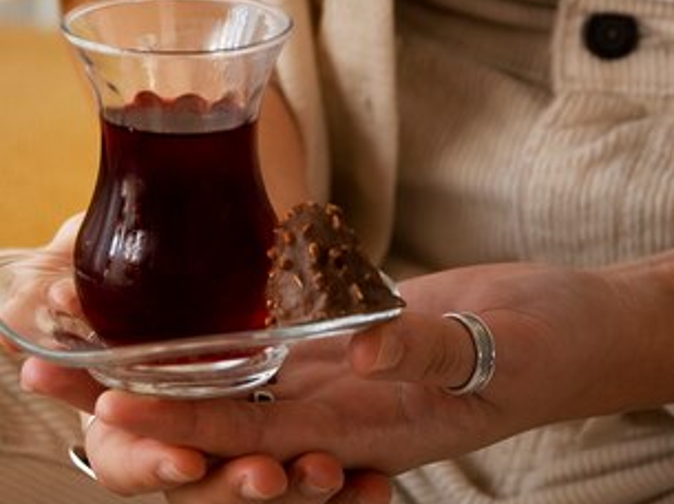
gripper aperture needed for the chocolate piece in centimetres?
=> approximately 2.9 cm
